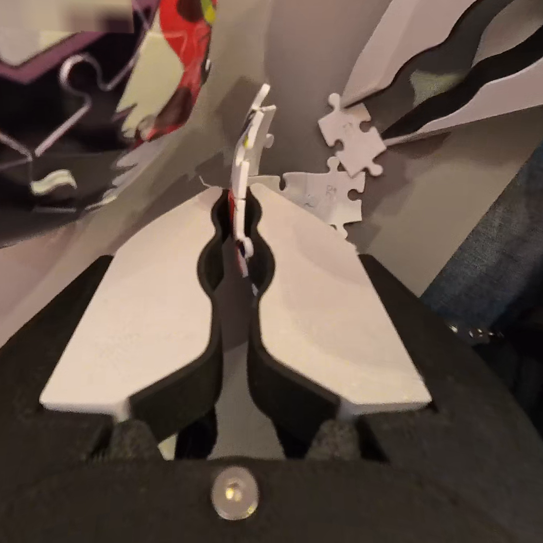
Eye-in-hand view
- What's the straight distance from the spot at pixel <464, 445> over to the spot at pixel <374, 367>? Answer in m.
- 0.016 m
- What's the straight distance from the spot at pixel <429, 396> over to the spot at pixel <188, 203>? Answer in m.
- 0.078 m
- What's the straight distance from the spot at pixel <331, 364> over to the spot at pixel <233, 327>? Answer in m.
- 0.113 m
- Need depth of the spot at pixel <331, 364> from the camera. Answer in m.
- 0.073 m
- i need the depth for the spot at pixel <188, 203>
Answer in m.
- 0.113 m
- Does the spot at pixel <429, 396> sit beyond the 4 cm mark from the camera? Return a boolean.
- true
